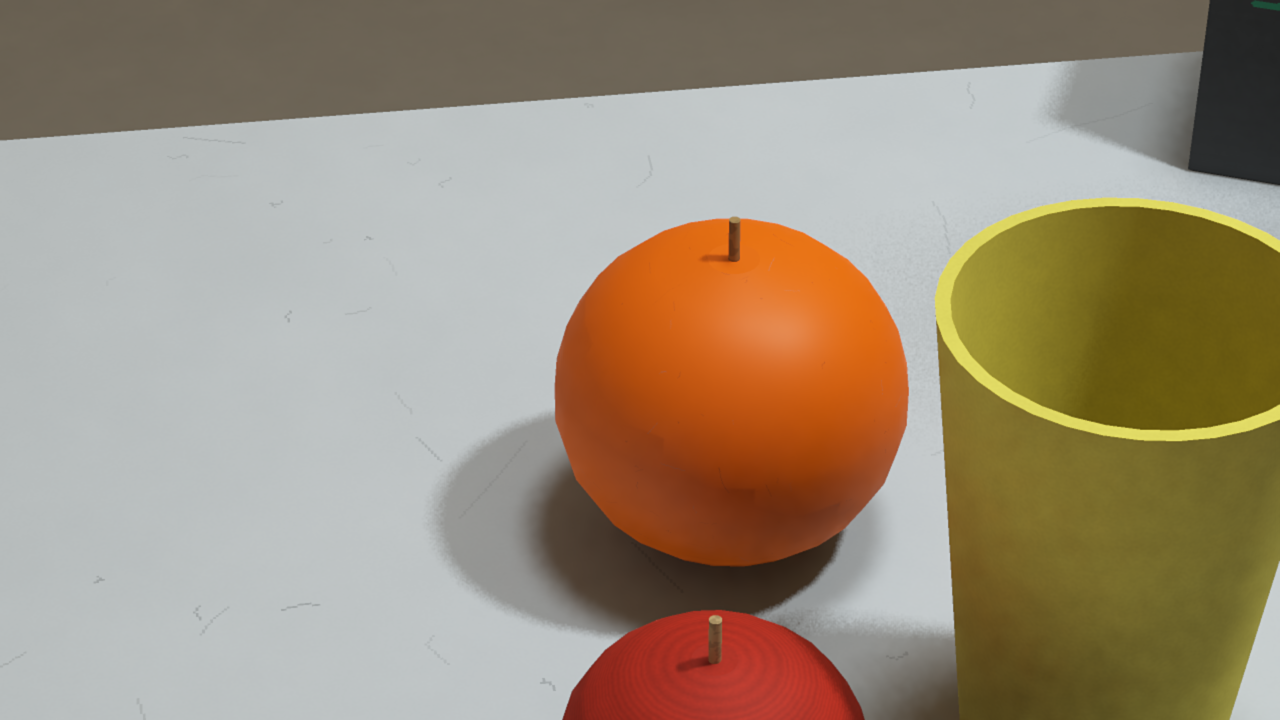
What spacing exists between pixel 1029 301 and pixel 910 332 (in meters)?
0.14

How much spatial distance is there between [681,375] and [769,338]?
2.0cm

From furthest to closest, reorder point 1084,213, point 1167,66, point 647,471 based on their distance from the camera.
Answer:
point 1167,66 → point 647,471 → point 1084,213

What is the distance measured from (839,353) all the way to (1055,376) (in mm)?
49

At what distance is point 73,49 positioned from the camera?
2339mm

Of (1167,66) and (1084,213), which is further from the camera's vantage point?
(1167,66)

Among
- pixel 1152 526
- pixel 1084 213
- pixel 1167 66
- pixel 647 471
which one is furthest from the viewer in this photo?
pixel 1167 66

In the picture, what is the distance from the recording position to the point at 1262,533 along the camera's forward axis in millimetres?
576

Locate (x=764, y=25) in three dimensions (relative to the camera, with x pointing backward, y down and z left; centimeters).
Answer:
(-236.6, -25.9, -9.6)

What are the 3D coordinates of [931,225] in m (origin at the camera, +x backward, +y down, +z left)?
(-0.794, -0.035, -0.076)

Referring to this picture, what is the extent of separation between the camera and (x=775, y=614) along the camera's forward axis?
2.214 ft

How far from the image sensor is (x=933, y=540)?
27.34 inches

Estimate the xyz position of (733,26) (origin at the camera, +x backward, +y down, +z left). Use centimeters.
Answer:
(-236.4, -25.8, -7.2)

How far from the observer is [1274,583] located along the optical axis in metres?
0.68

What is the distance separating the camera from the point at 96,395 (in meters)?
0.74

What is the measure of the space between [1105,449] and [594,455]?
142mm

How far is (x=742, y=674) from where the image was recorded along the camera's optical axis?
576mm

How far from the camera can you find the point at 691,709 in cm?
57.1

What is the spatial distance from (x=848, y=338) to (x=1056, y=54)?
5.633ft

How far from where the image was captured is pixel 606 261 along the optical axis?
782mm

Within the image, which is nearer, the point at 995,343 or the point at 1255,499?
the point at 1255,499

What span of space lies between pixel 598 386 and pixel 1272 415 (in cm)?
15.9
